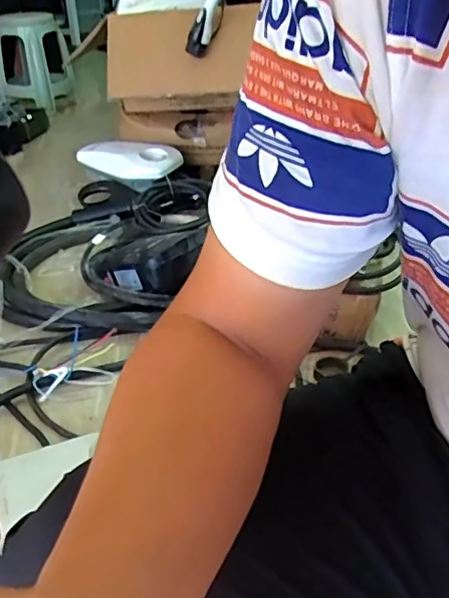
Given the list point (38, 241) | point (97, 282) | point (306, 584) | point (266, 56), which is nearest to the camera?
point (266, 56)

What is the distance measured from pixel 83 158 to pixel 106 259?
26.29 inches

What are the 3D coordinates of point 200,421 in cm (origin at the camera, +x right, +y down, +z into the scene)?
(-1.2, 6.2, 28.5)

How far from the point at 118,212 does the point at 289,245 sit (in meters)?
1.636

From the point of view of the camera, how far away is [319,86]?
0.801 ft

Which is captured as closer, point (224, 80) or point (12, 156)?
point (224, 80)

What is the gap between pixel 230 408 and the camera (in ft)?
0.985

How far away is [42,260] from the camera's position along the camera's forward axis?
5.627ft

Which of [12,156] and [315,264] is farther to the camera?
[12,156]

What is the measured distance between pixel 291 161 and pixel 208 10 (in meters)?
1.680

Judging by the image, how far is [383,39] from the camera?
0.223 metres

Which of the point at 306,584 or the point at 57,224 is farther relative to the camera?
the point at 57,224

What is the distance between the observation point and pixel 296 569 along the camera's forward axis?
34.1 cm

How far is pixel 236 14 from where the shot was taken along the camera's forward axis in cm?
179.0

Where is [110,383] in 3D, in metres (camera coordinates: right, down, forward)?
(-0.248, 0.185, 1.224)

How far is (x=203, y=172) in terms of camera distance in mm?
2147

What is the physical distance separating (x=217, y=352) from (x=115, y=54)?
1.751 m

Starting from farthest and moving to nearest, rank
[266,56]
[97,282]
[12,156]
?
[12,156]
[97,282]
[266,56]

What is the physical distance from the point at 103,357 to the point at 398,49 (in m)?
1.098

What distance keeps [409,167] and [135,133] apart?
186.9 cm

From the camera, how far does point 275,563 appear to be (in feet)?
1.101

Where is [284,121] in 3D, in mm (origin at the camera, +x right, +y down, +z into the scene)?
(27, -80, 259)

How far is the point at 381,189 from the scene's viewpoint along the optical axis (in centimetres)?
26.1
